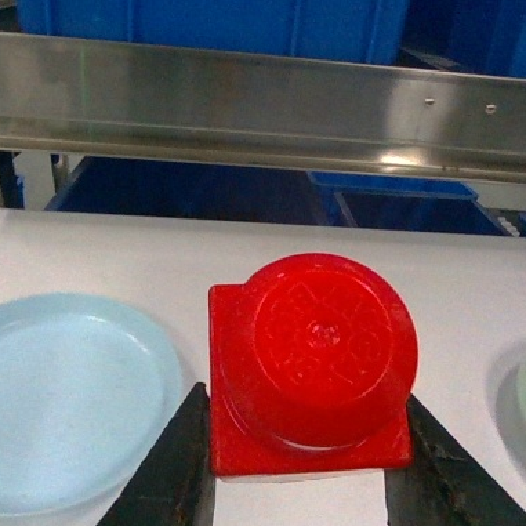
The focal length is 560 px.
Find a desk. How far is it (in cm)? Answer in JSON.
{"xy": [460, 293], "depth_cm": 52.2}
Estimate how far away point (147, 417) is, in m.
0.372
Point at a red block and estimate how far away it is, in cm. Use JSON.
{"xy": [309, 365], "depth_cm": 7.4}
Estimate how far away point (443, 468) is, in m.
0.076
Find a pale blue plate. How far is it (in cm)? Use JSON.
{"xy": [39, 398], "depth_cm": 37.8}
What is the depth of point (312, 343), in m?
0.076
